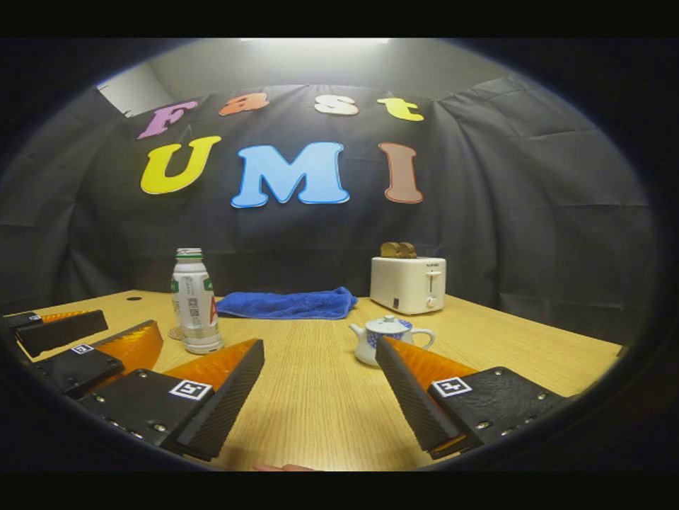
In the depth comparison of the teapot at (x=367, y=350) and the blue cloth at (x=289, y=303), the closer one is the teapot.
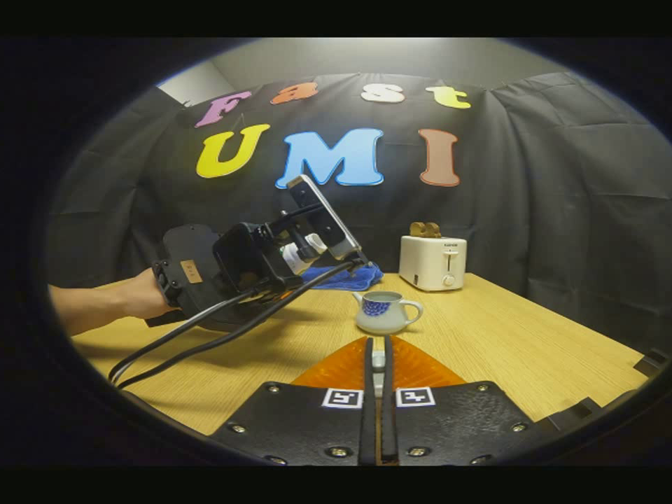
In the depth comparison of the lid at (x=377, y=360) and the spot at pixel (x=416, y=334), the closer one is the lid at (x=377, y=360).
